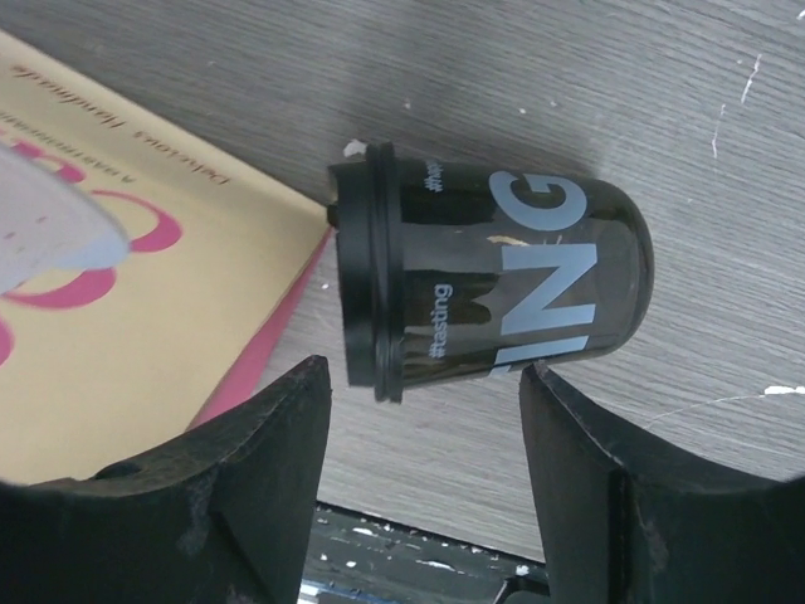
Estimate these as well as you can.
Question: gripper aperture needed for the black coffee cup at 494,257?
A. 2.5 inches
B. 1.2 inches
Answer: A.

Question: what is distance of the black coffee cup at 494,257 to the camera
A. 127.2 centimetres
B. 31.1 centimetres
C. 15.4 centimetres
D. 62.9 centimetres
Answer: C.

